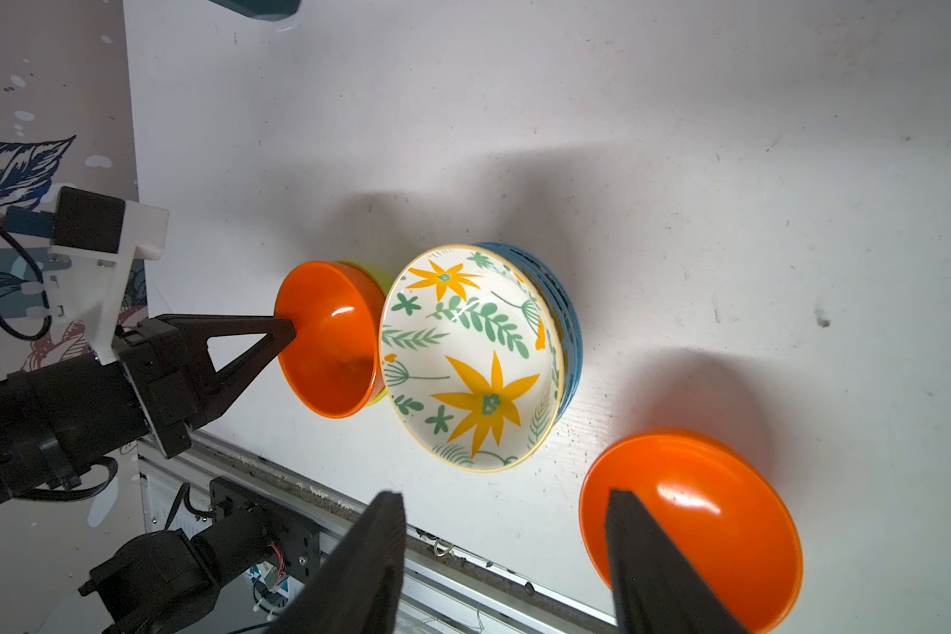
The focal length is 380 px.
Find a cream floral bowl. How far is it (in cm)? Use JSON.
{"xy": [470, 331], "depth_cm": 26.6}
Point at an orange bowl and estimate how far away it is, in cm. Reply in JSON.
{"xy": [720, 512], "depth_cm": 23.3}
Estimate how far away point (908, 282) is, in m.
0.201
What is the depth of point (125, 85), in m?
0.548
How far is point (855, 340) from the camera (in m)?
0.213
